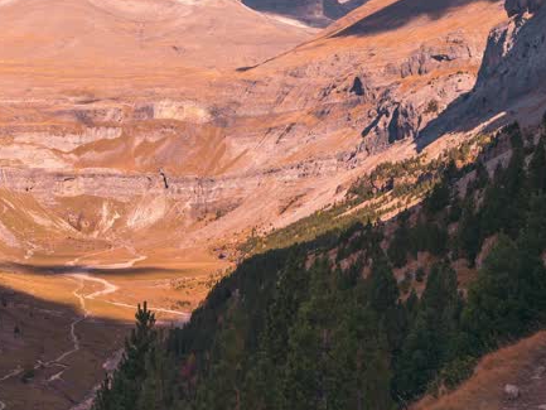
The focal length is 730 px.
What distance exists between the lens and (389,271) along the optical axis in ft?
228

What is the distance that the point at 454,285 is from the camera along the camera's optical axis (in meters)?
58.6

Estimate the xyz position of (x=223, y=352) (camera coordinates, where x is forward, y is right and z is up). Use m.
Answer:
(28.91, -2.14, -5.57)

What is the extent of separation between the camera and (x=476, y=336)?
135ft

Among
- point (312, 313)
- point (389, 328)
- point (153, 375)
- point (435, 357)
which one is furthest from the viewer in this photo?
point (389, 328)

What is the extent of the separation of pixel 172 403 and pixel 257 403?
5.21m

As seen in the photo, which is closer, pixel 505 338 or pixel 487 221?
pixel 505 338

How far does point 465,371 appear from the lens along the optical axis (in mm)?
32814

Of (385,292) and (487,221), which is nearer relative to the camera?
(385,292)

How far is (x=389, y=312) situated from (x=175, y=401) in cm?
3484

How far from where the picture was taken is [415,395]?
44.0 m

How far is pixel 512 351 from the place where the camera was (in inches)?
1228

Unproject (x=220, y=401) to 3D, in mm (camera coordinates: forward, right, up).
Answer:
(25066, -1984, -6411)

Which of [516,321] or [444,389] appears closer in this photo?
[444,389]

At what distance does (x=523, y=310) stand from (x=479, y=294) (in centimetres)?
238

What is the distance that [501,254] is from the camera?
40.2 metres

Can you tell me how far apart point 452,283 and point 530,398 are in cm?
3336

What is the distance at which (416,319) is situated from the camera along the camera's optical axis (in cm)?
5054

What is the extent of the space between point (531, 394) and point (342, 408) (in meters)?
10.1

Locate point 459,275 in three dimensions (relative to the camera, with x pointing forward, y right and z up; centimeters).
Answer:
(7843, 1758, -653)

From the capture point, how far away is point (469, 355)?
3872 cm

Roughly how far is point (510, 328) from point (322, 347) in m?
9.63

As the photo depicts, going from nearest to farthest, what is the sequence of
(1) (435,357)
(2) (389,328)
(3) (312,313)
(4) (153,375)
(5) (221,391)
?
(5) (221,391)
(4) (153,375)
(3) (312,313)
(1) (435,357)
(2) (389,328)
